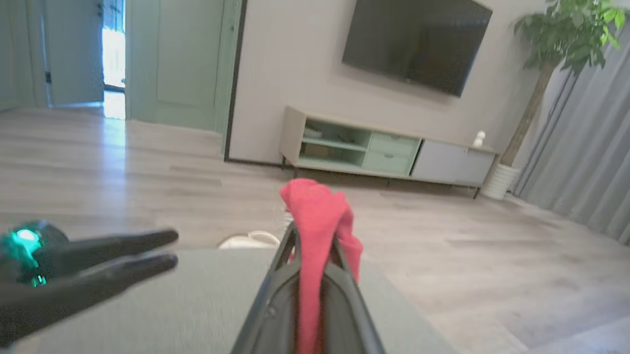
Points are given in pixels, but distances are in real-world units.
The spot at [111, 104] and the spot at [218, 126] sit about 1.51m from each other.
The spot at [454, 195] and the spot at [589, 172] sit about 1.43m from each other.
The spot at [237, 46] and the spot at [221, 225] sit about 1.25m from each other.
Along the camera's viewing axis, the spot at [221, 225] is 1.25m out.
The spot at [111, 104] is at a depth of 3.36m.
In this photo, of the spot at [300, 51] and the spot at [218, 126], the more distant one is the spot at [218, 126].
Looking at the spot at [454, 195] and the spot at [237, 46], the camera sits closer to the spot at [237, 46].
